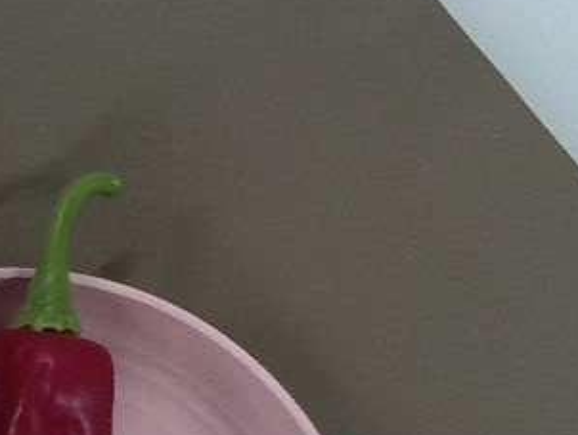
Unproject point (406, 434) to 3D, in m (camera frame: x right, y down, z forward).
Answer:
(0.035, 0.065, 0.278)

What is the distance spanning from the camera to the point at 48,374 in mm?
212

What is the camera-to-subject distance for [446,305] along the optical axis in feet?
0.949

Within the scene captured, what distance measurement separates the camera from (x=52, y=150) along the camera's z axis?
27.8 centimetres

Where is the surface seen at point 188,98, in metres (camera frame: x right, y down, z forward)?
(-0.033, -0.039, 0.289)

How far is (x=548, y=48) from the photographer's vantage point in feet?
1.279

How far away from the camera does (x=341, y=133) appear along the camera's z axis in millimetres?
296

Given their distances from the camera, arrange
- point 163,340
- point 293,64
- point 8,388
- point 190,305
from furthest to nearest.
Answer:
1. point 293,64
2. point 190,305
3. point 163,340
4. point 8,388

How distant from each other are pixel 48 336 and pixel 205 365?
5.3 cm

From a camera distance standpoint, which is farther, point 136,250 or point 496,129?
point 496,129

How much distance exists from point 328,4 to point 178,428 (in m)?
0.149

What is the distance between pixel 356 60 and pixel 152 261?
0.098 meters

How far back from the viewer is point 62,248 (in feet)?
0.794

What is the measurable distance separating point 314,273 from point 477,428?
0.068 metres

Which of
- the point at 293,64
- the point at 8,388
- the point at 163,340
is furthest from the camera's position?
the point at 293,64

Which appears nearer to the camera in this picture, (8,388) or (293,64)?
(8,388)

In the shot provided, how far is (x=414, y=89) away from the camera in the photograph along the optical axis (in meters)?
0.304

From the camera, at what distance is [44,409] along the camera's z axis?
0.690ft

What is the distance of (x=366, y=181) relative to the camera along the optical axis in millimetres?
294

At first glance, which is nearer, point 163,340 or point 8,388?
point 8,388

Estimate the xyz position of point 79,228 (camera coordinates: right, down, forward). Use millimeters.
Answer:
(-65, 4, 274)

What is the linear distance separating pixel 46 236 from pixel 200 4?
0.093 meters

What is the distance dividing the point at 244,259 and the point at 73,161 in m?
0.062
